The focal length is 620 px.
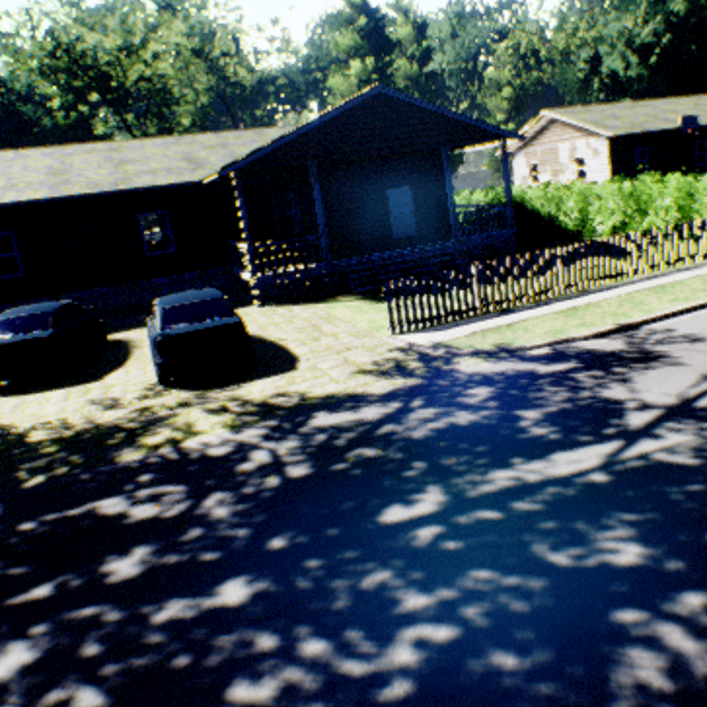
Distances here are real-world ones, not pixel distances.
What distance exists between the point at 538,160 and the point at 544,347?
32.8 metres

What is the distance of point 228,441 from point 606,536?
586cm

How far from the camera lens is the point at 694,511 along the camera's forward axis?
5867 mm

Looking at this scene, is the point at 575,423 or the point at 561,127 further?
the point at 561,127

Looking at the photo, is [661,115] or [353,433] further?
[661,115]

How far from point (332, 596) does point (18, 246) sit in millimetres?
21487

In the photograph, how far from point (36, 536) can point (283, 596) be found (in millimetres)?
3662

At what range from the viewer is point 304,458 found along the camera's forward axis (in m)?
8.73

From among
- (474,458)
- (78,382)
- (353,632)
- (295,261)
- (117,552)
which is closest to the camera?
(353,632)

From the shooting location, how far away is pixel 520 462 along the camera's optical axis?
7.47 metres

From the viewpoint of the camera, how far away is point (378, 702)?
4.61 meters

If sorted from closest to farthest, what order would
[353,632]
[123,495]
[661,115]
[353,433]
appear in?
[353,632] → [123,495] → [353,433] → [661,115]

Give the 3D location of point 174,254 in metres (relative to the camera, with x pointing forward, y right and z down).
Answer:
(24.64, -6.71, -3.92)

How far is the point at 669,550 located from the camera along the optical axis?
5422 mm

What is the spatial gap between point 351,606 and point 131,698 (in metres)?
1.73

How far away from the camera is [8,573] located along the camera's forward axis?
7334mm

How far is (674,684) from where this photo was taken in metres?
4.17

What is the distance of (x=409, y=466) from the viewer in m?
7.92

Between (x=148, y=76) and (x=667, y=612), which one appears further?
(x=148, y=76)

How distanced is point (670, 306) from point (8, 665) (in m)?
12.3

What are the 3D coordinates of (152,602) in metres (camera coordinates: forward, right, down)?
(6.30, -1.79, 2.25)

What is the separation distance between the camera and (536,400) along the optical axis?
9.23 m

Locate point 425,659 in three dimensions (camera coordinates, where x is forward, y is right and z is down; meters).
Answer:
(4.88, 0.57, 2.25)
